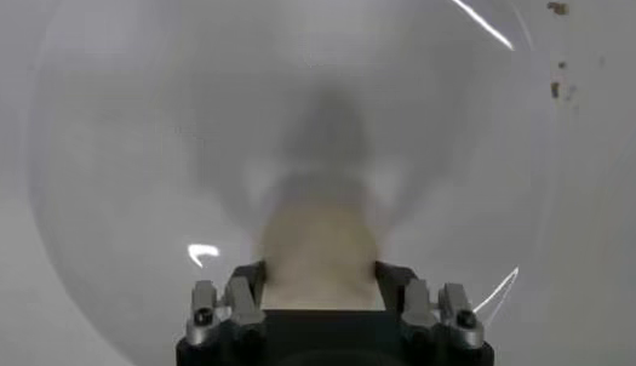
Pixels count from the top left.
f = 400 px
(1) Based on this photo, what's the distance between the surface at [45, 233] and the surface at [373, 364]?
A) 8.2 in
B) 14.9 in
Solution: A)
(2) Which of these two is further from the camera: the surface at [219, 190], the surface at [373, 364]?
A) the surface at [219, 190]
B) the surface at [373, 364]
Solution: A)
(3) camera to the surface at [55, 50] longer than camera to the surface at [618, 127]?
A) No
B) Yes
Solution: A)
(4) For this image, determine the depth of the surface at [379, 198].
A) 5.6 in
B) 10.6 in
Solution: B)
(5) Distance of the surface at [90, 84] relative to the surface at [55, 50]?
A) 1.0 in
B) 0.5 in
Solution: A)
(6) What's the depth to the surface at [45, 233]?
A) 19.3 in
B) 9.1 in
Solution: B)
